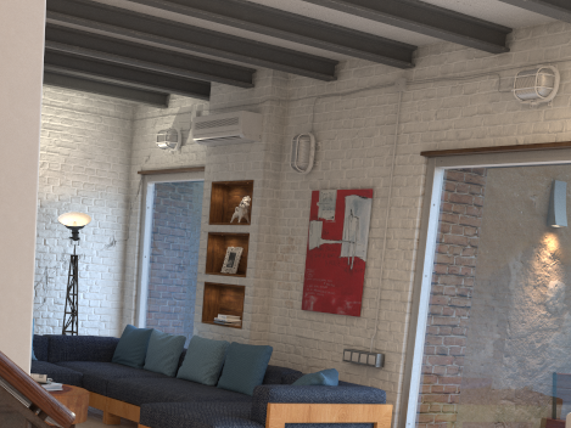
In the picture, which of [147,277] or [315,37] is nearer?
[315,37]

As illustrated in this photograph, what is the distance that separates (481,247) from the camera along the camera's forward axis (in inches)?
293

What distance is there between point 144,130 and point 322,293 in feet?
11.8

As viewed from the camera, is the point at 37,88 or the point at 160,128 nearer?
the point at 37,88

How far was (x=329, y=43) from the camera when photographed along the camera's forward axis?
25.0ft

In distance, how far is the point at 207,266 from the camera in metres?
9.82

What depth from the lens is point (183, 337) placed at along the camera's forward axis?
31.1 ft

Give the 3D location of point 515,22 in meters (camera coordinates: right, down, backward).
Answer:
(1.44, -1.15, -7.20)

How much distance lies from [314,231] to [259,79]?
1439 millimetres

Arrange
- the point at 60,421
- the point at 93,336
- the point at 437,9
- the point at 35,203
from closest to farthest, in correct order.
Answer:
the point at 60,421 → the point at 35,203 → the point at 437,9 → the point at 93,336

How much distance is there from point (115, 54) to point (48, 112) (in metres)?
2.54

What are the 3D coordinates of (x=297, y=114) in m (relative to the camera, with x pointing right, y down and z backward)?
(0.10, -0.78, -9.20)

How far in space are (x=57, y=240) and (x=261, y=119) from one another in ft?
9.70

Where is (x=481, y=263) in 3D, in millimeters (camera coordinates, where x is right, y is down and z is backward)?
(1335, 333, -7408)

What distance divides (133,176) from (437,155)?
15.2 ft

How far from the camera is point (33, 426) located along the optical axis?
201cm

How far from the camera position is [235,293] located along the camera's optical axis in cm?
970

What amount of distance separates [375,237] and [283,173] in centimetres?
138

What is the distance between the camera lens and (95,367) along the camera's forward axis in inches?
374

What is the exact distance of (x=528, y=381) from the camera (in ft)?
22.7

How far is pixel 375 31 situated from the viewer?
775 cm

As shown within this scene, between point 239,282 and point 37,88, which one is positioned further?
point 239,282

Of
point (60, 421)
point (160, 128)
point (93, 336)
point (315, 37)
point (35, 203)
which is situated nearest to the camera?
point (60, 421)
